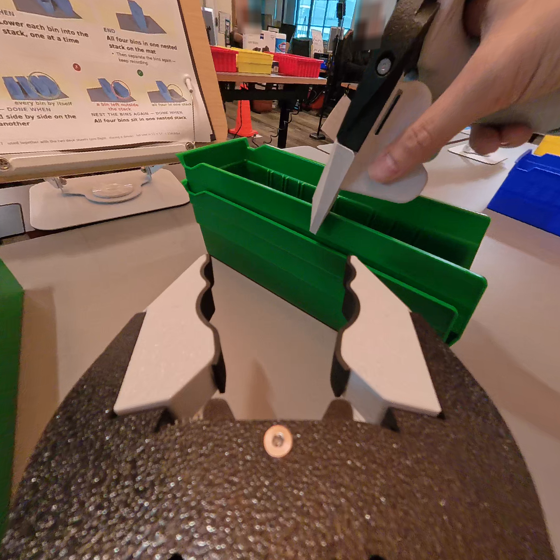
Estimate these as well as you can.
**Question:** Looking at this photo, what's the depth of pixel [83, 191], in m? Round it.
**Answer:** 0.39

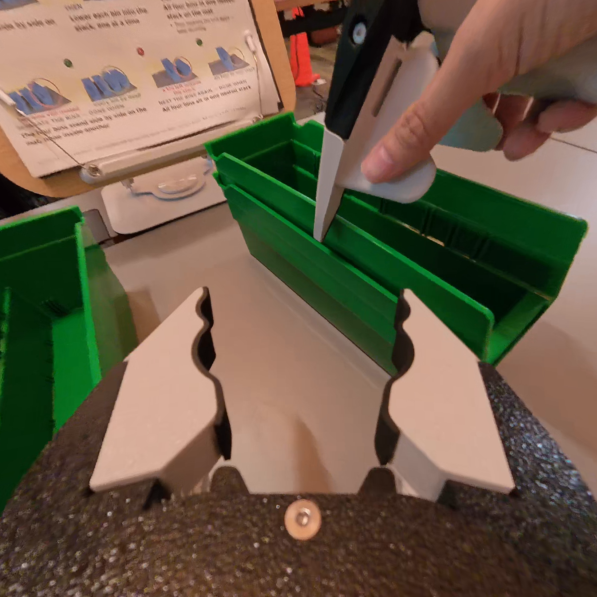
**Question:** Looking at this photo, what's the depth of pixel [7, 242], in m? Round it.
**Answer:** 0.27

